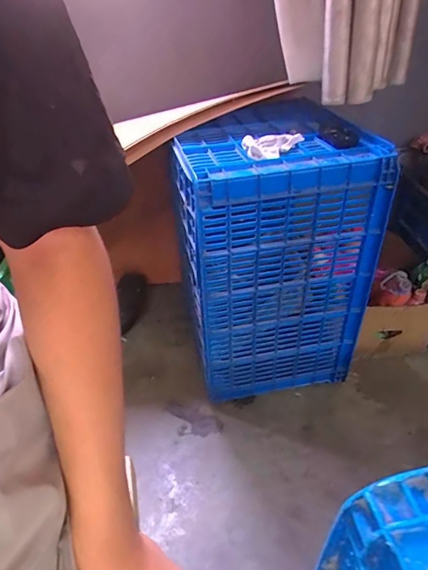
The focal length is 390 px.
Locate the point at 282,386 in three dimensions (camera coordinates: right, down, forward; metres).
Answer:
(0.194, 0.285, 1.089)

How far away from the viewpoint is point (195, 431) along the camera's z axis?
1022 millimetres

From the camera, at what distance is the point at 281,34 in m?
0.837

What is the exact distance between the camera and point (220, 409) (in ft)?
3.560

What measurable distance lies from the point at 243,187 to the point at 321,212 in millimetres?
177

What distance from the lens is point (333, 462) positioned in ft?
3.181

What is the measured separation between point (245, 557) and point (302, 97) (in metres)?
1.100

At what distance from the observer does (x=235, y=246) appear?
2.585ft

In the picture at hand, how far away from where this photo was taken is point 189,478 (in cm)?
91.7

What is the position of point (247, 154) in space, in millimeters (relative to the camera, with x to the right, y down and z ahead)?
(66, -256, 758)

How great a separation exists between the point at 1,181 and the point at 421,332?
118.4 cm

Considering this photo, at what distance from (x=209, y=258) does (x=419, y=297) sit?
66.7 centimetres

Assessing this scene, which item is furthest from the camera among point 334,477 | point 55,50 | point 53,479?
point 334,477

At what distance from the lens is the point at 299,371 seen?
1067 millimetres

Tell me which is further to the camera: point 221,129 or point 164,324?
point 164,324

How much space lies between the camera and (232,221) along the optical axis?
74.6cm

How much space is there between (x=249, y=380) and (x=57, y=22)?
3.149ft

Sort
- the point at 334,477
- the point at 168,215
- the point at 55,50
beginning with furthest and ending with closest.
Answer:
1. the point at 168,215
2. the point at 334,477
3. the point at 55,50

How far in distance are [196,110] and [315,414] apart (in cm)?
87.8

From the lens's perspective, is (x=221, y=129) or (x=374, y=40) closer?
(x=374, y=40)

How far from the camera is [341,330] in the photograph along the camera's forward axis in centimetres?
100.4

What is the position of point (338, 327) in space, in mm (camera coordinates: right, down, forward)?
(321, 110, 998)

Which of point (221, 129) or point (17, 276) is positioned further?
point (221, 129)
